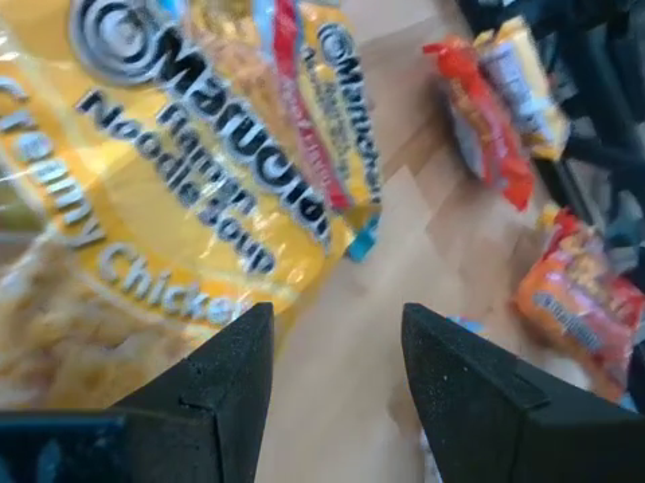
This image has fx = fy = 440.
Stitching this image onto the left end of a panorama, would the red crinkly plastic noodle packet located at (x=497, y=160) sit nearer the stitch line than the far edge?
yes
Suppose the image is rotated 180 degrees. Which of the yellow Maruchan noodle packet located at (x=505, y=47) or the red crinkly plastic noodle packet located at (x=497, y=160) would end up nearer the bottom edge?
the yellow Maruchan noodle packet
Which half of the photo, right or left, would you crop off to get rid of the red crinkly plastic noodle packet located at (x=497, y=160)?
right
Trimming one side off the image so that the yellow Maruchan noodle packet located at (x=505, y=47) stays in, which side goes, the left or right?
left
